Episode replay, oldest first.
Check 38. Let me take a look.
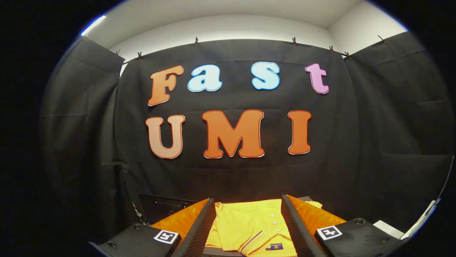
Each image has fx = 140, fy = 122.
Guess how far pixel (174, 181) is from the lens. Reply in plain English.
The camera is separated from pixel (174, 181) by 91cm.

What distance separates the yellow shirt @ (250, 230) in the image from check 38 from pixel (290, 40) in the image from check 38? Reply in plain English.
Going straight from the yellow shirt @ (250, 230) in the image from check 38 to pixel (290, 40) in the image from check 38 covers 160cm.

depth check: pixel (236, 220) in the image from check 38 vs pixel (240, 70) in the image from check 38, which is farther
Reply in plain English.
Seen from the camera, of pixel (236, 220) in the image from check 38 and pixel (240, 70) in the image from check 38 the further one is pixel (240, 70) in the image from check 38.

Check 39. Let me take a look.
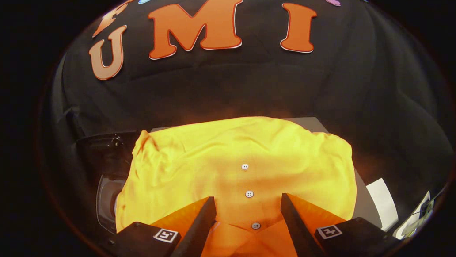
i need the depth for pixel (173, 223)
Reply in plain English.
Pixel (173, 223) is at a depth of 8cm.

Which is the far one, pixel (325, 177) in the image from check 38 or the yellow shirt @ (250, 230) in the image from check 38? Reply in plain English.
Of pixel (325, 177) in the image from check 38 and the yellow shirt @ (250, 230) in the image from check 38, the one farther from the camera is pixel (325, 177) in the image from check 38.

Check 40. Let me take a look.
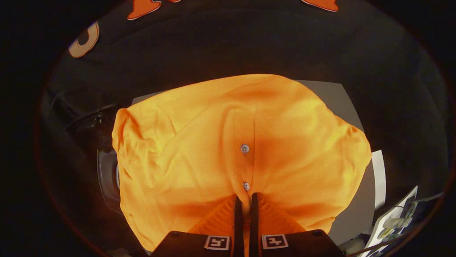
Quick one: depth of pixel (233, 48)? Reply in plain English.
The estimated depth of pixel (233, 48) from the camera is 49cm.

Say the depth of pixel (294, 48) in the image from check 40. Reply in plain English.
In camera coordinates, pixel (294, 48) in the image from check 40 has a depth of 47cm.

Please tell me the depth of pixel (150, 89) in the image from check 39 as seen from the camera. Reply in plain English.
Looking through the camera, pixel (150, 89) in the image from check 39 is about 59cm away.

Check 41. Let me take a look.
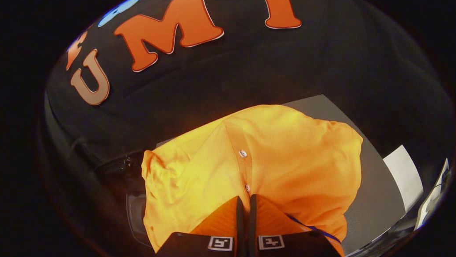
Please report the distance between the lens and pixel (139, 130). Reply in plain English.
The distance from the camera to pixel (139, 130) comes out to 71cm.

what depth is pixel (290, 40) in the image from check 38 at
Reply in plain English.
Along the camera's viewing axis, pixel (290, 40) in the image from check 38 is 106cm out.

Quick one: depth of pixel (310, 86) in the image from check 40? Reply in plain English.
Pixel (310, 86) in the image from check 40 appears at a camera distance of 22cm.

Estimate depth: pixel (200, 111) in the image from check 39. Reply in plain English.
Pixel (200, 111) in the image from check 39 has a depth from the camera of 69cm.

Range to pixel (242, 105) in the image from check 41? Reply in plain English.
The estimated depth of pixel (242, 105) in the image from check 41 from the camera is 69cm.

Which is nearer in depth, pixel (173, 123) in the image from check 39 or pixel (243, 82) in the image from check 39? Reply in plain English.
Weighing pixel (173, 123) in the image from check 39 against pixel (243, 82) in the image from check 39 for camera distance, the nearer is pixel (243, 82) in the image from check 39.

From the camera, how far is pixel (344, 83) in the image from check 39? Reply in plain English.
The camera sees pixel (344, 83) in the image from check 39 at a depth of 56cm.

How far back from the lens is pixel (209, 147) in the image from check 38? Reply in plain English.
The distance from the camera to pixel (209, 147) in the image from check 38 comes out to 90cm.

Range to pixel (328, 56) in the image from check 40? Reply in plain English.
Pixel (328, 56) in the image from check 40 has a depth from the camera of 47cm.

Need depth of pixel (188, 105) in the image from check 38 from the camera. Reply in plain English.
Measured from the camera, pixel (188, 105) in the image from check 38 is 94cm away.

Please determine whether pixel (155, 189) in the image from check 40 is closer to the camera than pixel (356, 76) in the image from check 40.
yes

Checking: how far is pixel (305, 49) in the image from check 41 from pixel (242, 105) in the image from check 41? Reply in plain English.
distance from pixel (305, 49) in the image from check 41 to pixel (242, 105) in the image from check 41 is roughly 43cm

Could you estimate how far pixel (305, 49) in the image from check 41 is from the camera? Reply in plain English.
The z-distance from the camera to pixel (305, 49) in the image from check 41 is 49cm.

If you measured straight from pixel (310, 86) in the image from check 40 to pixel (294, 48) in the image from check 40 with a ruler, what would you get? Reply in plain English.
A straight line from pixel (310, 86) in the image from check 40 to pixel (294, 48) in the image from check 40 would be 41cm long.

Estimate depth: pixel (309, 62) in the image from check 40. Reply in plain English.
Pixel (309, 62) in the image from check 40 lies at roughly 54cm from the camera.

